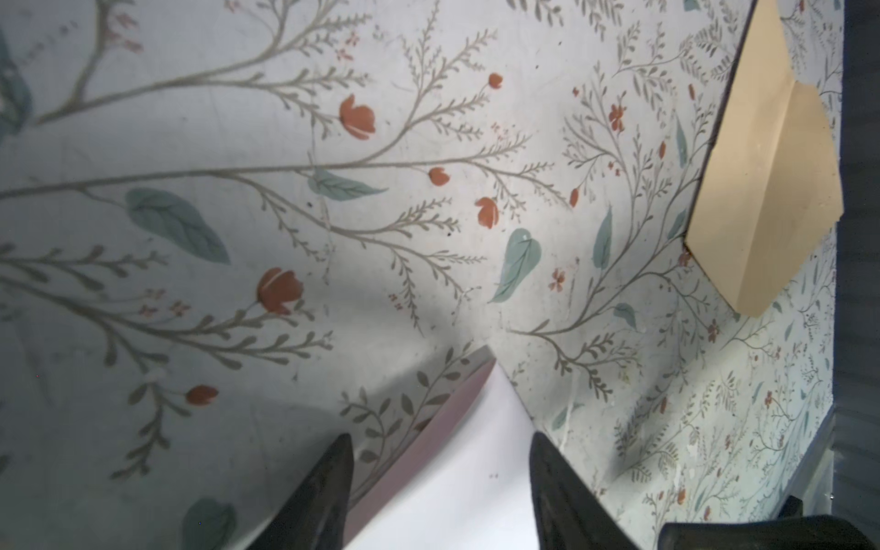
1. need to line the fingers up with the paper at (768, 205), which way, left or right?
right
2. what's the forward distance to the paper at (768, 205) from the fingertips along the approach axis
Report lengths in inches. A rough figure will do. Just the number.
8
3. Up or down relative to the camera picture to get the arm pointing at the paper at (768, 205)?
up
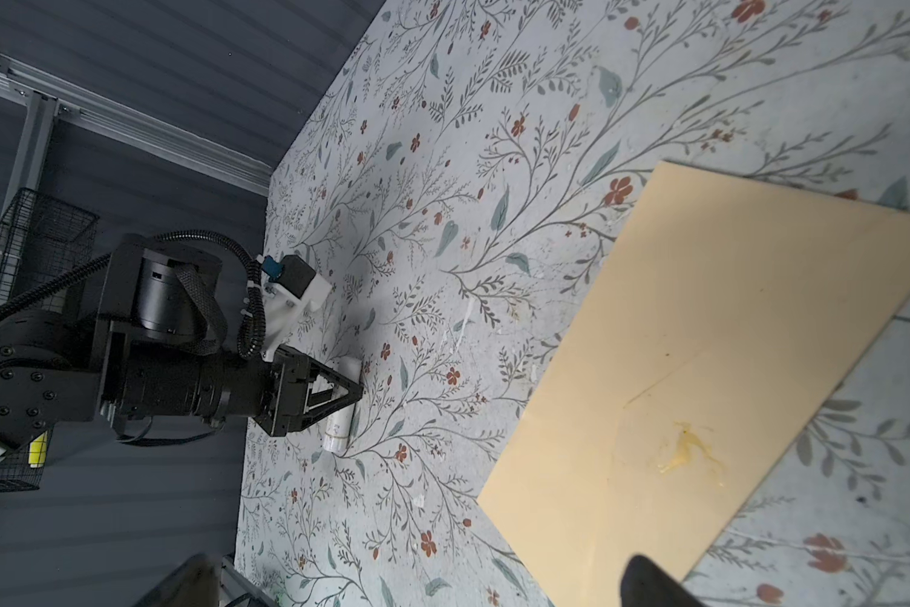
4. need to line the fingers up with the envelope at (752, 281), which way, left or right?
right
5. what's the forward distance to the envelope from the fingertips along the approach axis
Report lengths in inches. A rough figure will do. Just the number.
4
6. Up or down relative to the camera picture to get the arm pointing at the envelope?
up
